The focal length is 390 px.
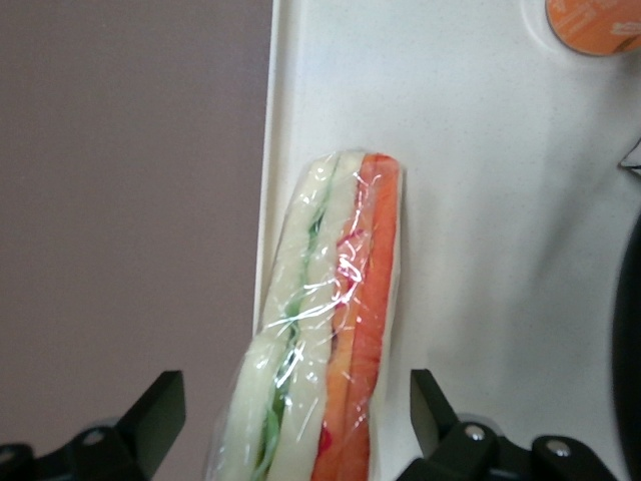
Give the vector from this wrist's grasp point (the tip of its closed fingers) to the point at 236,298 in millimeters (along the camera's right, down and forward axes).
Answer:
(-40, -21, 65)

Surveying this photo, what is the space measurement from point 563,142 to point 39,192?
0.943ft

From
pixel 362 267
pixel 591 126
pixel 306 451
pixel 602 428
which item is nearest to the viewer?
pixel 306 451

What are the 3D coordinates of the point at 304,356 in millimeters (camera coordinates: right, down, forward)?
(-7, 39, 132)

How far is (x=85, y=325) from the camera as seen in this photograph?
245 mm

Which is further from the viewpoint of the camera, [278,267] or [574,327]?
[574,327]

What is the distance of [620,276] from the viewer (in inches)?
6.95

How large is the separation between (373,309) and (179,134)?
0.470 feet

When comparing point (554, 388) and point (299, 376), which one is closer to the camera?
point (299, 376)

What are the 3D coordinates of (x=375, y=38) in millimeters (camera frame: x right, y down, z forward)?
(23, -94, 178)

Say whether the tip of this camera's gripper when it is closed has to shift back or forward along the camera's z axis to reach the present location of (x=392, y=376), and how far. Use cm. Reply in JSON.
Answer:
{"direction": "forward", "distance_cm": 5.1}

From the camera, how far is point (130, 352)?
242mm

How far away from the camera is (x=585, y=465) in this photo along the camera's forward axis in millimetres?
83

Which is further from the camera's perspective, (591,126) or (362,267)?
(591,126)

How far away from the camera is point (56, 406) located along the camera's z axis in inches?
10.34

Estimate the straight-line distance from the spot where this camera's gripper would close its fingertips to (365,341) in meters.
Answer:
0.035

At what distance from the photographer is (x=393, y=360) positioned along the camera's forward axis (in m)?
0.204

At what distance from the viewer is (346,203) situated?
158 millimetres

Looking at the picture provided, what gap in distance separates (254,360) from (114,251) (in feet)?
0.469

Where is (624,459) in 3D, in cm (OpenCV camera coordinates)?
(14.9, 10.9, 19.1)

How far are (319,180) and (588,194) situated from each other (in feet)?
0.399

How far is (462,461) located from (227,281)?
6.37 inches

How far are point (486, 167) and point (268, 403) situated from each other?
139 millimetres

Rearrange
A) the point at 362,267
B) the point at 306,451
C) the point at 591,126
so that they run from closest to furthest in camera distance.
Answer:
the point at 306,451, the point at 362,267, the point at 591,126

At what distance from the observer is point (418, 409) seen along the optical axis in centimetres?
12.6

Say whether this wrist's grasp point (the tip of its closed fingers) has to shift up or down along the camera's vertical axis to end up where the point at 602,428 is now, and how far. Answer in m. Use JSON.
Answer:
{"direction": "down", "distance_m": 0.040}

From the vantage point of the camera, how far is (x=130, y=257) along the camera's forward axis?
22.8 centimetres
